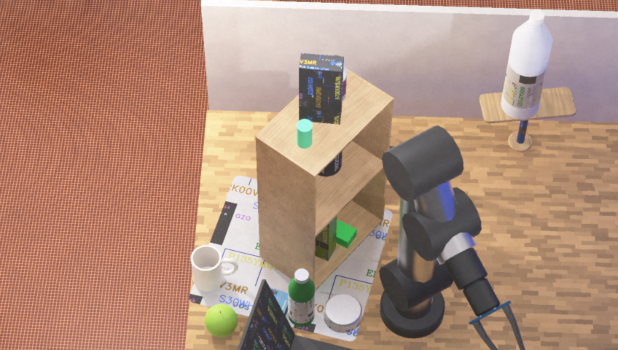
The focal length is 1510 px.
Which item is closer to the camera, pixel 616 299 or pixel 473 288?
pixel 473 288

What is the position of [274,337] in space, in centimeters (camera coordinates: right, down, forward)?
(-7.3, 34.6, 321.5)

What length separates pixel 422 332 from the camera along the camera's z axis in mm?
3307

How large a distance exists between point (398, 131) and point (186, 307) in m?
0.96

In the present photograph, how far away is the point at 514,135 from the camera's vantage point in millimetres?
3648

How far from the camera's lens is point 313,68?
2.97 metres

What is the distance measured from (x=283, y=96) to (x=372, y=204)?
0.48 meters

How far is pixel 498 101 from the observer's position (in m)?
3.53

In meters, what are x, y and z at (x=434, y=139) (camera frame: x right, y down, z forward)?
(0.242, -0.068, 2.913)

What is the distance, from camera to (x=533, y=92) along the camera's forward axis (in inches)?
134.65

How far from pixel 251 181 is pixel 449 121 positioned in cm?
51.0

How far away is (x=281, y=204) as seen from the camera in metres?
3.20

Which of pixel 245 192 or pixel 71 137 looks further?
pixel 71 137

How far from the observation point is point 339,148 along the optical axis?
3066 mm

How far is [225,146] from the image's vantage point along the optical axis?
3632 millimetres

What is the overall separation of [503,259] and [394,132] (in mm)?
435

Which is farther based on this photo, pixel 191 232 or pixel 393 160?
pixel 191 232
